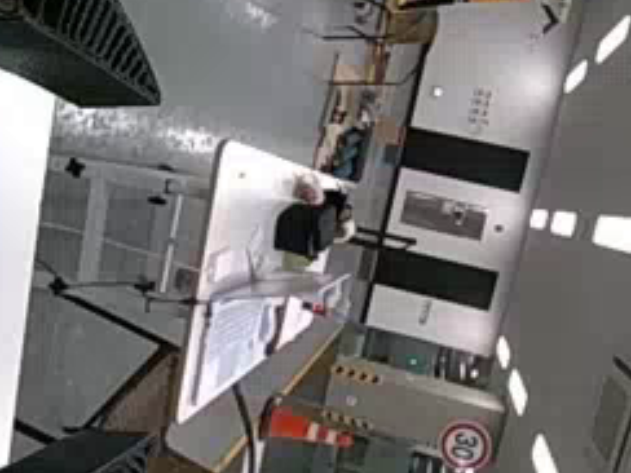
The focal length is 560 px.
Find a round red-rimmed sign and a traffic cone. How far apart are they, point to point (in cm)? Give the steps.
Round red-rimmed sign: at (466, 438), depth ≈ 509.5 cm
Traffic cone: at (290, 427), depth ≈ 490.2 cm
Difference in the image plane ≈ 158.1 cm
Depth difference = 509.5 - 490.2 = 19.3 cm
Distance = √(difference in the image plane² + depth difference²) = √(158.1² + 19.3²) = 159.3 cm
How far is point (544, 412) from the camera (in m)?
5.85
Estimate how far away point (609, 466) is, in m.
3.90
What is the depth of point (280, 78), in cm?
341.2
